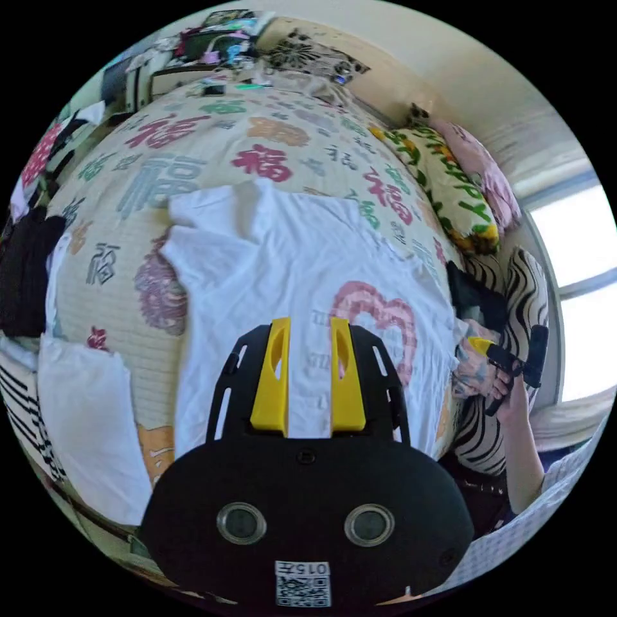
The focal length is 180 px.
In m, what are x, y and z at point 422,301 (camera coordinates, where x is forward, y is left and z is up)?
(0.412, -0.289, 0.034)

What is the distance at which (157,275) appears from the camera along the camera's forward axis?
18.0cm

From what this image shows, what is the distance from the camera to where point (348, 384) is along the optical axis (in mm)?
75

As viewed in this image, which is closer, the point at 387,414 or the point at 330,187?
the point at 387,414

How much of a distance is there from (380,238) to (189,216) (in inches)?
14.94

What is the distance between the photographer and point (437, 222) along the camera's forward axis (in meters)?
0.636

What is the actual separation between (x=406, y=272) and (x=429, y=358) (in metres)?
0.226

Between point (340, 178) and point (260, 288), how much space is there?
0.358 m

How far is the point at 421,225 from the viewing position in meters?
0.518

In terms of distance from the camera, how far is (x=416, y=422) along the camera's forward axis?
324mm

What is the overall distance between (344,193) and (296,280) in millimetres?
264

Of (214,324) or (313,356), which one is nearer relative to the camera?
(214,324)

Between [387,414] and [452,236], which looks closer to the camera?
[387,414]

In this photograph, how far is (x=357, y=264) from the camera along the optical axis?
32.4 centimetres

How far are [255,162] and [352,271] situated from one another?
29.3 cm

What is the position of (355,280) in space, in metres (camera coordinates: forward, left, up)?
(0.315, -0.082, 0.062)

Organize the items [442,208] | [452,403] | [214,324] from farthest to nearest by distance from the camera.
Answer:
[442,208]
[452,403]
[214,324]

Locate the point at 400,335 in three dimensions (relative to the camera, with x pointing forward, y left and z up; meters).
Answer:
(0.350, -0.189, -0.042)

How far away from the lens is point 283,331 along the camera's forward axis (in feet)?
0.348

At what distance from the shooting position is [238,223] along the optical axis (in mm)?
241

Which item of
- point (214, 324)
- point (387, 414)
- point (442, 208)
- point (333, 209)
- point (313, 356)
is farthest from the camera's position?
point (442, 208)

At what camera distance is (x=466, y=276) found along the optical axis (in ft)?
1.936

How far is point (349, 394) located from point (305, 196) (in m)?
0.352
